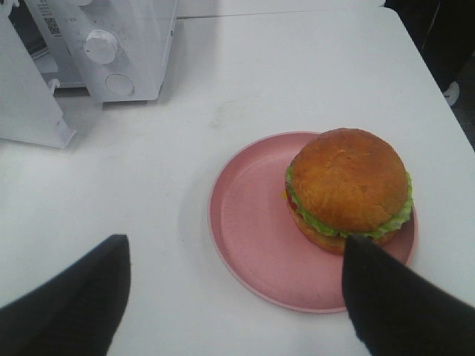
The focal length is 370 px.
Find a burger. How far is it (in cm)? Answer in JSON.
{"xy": [349, 185], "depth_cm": 31.5}
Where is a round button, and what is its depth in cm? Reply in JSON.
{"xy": [101, 46], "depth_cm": 43.7}
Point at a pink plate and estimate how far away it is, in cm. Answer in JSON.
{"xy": [261, 246], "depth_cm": 38.3}
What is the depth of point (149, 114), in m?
0.527
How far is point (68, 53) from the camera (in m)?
0.468
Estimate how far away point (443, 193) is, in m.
0.417
